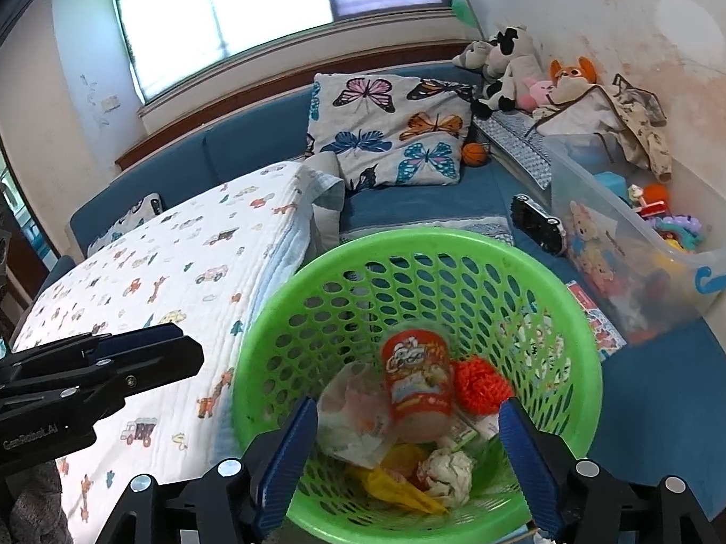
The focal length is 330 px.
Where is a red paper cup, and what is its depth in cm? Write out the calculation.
Location: (419, 387)
Edge pixels: (385, 389), (453, 382)
Size in the image = √((453 - 385)² + (389 - 382)²) = 68 px
Actual size ≈ 6.8 cm
Distance from the camera = focal length × actual size / size in the image = 330 × 6.8 / 68 = 33.0 cm
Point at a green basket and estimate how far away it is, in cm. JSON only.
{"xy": [576, 411], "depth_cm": 18.9}
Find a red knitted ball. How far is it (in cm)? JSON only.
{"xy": [480, 384], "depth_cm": 33.6}
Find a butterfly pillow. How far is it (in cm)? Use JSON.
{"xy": [389, 131], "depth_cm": 99.8}
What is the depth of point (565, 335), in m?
0.230
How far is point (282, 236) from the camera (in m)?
0.365
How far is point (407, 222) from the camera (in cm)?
87.2
